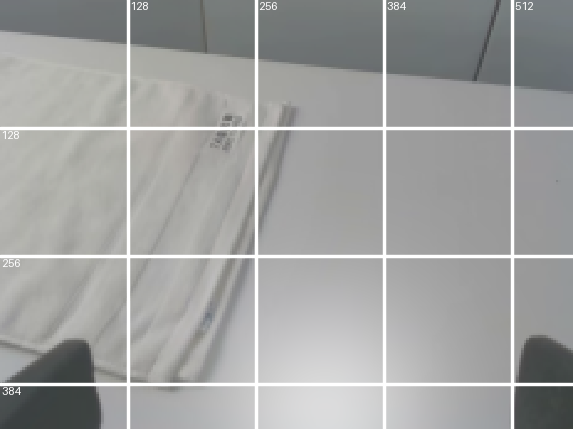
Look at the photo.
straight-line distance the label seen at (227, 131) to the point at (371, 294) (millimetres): 232
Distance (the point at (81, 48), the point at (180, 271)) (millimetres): 359
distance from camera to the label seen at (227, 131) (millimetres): 561
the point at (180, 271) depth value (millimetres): 446
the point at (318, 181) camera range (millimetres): 520
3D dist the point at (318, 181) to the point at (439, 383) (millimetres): 214
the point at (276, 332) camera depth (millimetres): 415
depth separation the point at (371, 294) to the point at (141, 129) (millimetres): 119
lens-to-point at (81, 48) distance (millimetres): 656
